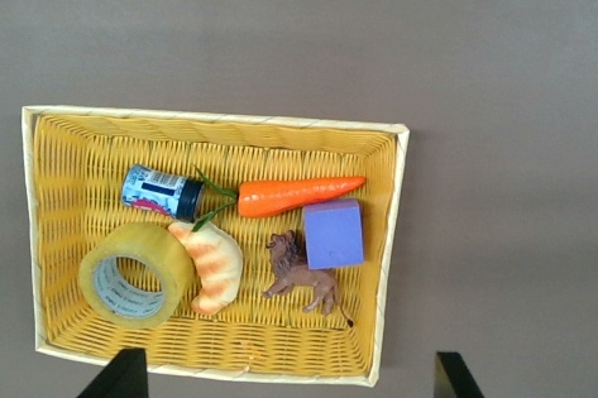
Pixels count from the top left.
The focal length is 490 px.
Input: left or right of the jaws: the small can at (x=149, y=190)
Output: left
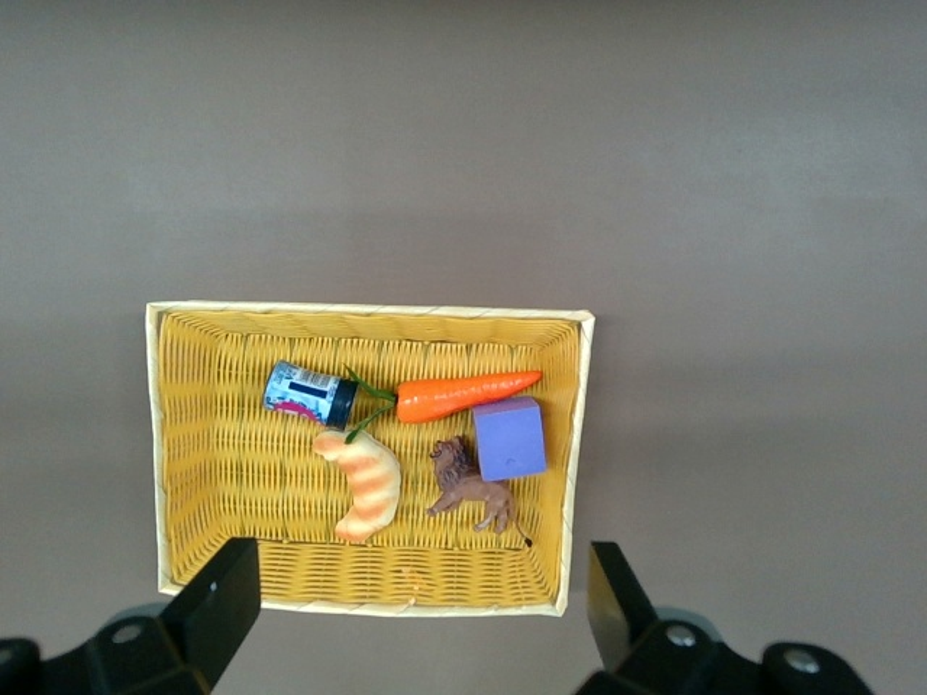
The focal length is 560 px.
Input: left or right of the jaws: the striped croissant toy at (x=368, y=464)
Output: left
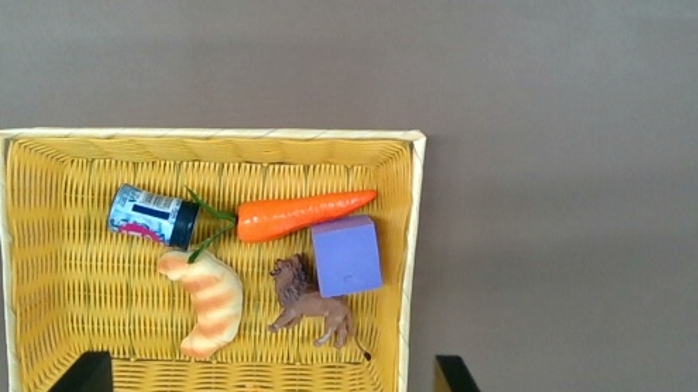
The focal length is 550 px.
Input: left or right of the jaws: the small can at (x=162, y=219)
Output: left
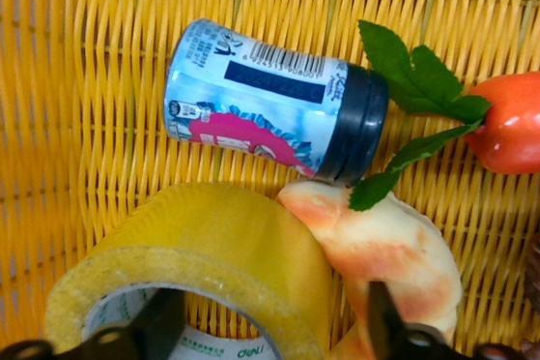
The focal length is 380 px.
Input: left or right of the jaws: the yellow basket at (x=94, y=1)
Output: left
